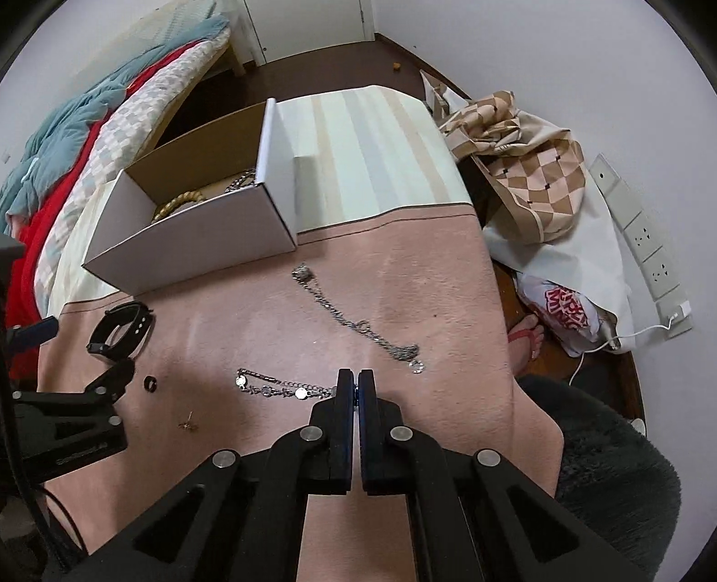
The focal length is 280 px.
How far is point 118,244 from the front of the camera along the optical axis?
14.3cm

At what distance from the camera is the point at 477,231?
0.643 ft

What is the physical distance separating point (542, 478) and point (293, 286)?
22.8 cm

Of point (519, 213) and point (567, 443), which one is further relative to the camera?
point (519, 213)

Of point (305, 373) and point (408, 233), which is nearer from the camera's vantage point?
point (305, 373)

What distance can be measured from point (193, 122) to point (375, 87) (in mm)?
1585

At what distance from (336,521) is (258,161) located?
0.722ft

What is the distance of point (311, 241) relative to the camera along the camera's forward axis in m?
0.206

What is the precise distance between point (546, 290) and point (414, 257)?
46.3 cm

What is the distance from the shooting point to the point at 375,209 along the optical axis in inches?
8.32

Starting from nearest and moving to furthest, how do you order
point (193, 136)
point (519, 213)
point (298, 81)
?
point (193, 136) < point (519, 213) < point (298, 81)

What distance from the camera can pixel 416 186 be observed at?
216 mm

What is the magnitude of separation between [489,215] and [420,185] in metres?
0.483

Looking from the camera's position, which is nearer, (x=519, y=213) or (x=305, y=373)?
(x=305, y=373)

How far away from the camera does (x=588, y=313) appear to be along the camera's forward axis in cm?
39.9

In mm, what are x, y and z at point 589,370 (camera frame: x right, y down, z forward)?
(530, 172, 458)

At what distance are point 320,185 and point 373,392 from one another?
0.607 feet

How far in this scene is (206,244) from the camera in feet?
0.568

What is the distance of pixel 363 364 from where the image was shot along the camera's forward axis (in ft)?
0.539

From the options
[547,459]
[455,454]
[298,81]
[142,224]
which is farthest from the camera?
[298,81]

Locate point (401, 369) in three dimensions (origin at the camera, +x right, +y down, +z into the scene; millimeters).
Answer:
(26, 47, 160)

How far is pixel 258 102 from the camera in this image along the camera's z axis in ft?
3.983

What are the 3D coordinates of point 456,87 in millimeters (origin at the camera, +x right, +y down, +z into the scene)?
(442, -929, 964)
